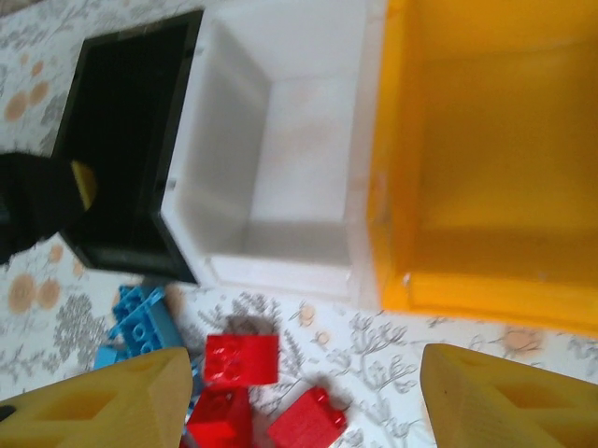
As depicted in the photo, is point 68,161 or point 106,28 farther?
point 106,28

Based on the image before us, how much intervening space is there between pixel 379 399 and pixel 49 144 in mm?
425

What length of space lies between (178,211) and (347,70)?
165 millimetres

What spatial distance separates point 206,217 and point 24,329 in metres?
0.263

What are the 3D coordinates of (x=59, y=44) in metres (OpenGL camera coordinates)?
(-0.296, 0.219, -0.440)

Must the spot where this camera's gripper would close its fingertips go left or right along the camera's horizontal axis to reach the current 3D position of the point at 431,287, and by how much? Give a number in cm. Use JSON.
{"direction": "right", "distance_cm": 6.1}

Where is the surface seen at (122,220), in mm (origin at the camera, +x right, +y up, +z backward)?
(-130, 2, -264)

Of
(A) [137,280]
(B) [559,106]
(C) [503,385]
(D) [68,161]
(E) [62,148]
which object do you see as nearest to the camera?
(C) [503,385]

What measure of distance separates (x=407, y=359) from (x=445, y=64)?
0.654 feet

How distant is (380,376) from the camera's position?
22.5 cm

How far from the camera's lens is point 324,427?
216mm

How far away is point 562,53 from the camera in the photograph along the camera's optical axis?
0.739 ft

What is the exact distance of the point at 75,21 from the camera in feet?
1.437

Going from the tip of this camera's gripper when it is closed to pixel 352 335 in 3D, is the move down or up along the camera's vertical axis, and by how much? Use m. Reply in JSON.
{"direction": "down", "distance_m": 0.037}

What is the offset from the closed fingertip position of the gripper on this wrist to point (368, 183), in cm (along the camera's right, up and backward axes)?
(3.1, 5.5, -8.2)

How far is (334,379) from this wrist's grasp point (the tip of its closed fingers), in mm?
157

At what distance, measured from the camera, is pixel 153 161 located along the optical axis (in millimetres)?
218

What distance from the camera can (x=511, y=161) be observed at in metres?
0.222

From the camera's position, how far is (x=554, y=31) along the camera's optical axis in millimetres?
222

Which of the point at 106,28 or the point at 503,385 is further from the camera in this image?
the point at 106,28

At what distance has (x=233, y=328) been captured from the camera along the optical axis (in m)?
0.270

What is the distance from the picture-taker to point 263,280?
0.225 metres

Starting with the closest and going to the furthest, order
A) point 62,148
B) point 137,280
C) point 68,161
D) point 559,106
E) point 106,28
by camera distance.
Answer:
point 559,106 → point 68,161 → point 62,148 → point 137,280 → point 106,28

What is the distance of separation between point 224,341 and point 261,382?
0.036m

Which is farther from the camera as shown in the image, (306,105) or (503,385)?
(306,105)

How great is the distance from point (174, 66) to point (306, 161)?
11.0cm

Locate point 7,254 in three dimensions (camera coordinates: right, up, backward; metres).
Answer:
(-0.165, -0.017, -0.202)
